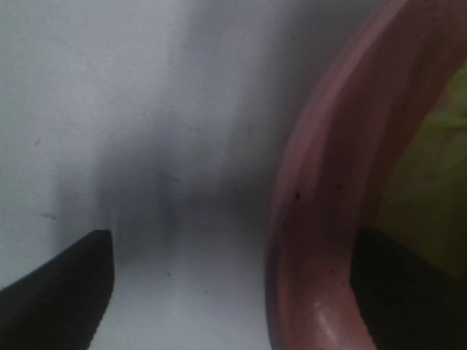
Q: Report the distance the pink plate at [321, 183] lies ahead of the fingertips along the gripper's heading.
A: 0.3 in
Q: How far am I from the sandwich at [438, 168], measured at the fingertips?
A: 2.7 in
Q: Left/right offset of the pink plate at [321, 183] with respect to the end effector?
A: right 1.1 in
